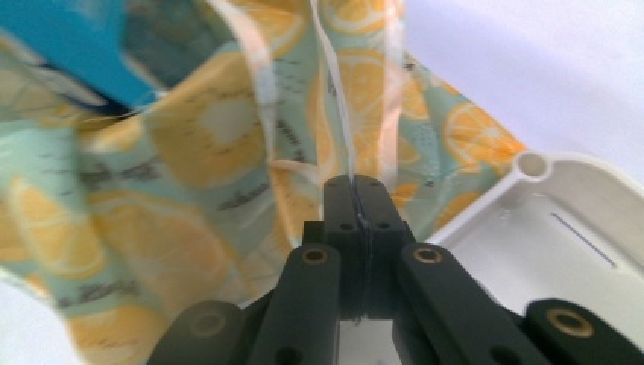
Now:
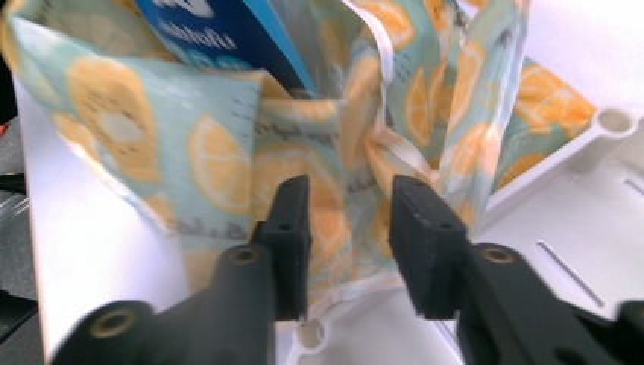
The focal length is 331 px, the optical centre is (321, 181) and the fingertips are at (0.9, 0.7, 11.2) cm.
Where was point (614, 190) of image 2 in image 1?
[541, 223]
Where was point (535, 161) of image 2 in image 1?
[469, 201]
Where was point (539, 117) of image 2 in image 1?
[470, 157]
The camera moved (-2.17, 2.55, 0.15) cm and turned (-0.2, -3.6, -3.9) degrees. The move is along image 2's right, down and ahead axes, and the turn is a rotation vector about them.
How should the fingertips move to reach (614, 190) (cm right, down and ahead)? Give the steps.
Match in image 1: (541, 223)
Lens distortion: small
Corrected for the turn = (541, 223) rotated by (0.2, 3.6, 3.9) degrees = (569, 240)
Parallax in y = 240 - 190 = 50 px
Pixels from centre = 240 - 181 = 59 px
Depth = (focal length * move down - pixels from centre * move ahead) / parallax = (331 * 2.55 - 59 * 0.15) / 50 = (844.05 - 8.85) / 50 = 835.2 / 50 = 16.7 cm
Right of the camera = (x - centre x) * depth / focal length = (614 - 321) * 16.7 / 331 = 14.8 cm
Down from the camera = (y - centre y) * depth / focal length = (190 - 181) * 16.7 / 331 = 0.5 cm
From the fingertips = (right, down, depth) - fingertips = (14.8, 0.5, 16.7) - (0.9, 0.7, 11.2) = (13.9, -0.2, 5.5) cm
Between the fingers? no
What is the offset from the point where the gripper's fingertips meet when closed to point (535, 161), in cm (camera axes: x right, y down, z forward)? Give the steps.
Match in image 1: (469, 201)
Lens distortion: small
Corrected for the turn = (469, 201) rotated by (0.2, 3.6, 3.9) degrees = (493, 211)
Parallax in y = 211 - 161 = 50 px
Pixels from centre = 211 - 181 = 30 px
Depth = (focal length * move down - pixels from centre * move ahead) / parallax = (331 * 2.55 - 30 * 0.15) / 50 = (844.05 - 4.5) / 50 = 839.55 / 50 = 16.8 cm
Right of the camera = (x - centre x) * depth / focal length = (535 - 321) * 16.8 / 331 = 10.9 cm
Down from the camera = (y - centre y) * depth / focal length = (161 - 181) * 16.8 / 331 = -1.0 cm
From the fingertips = (right, down, depth) - fingertips = (10.9, -1.0, 16.8) - (0.9, 0.7, 11.2) = (10.0, -1.7, 5.6) cm
Between the fingers? no
